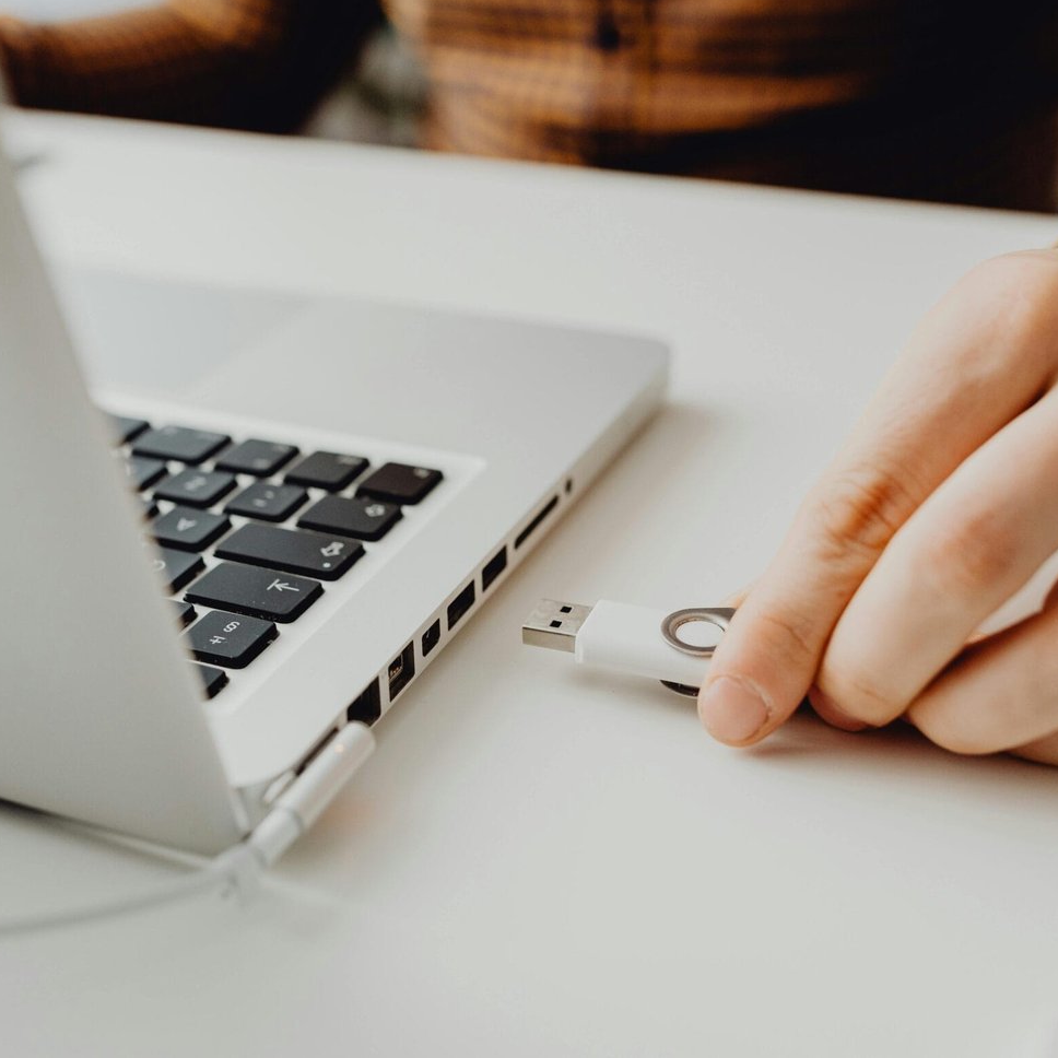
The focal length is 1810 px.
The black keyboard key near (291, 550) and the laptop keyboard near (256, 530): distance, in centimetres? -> About 1.1cm apart.
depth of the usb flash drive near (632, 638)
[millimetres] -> Depth: 379mm.
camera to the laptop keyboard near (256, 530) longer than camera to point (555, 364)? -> No
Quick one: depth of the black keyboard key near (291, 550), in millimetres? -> About 399mm.
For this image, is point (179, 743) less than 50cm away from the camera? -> Yes
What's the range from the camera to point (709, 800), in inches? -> That's 13.9in.
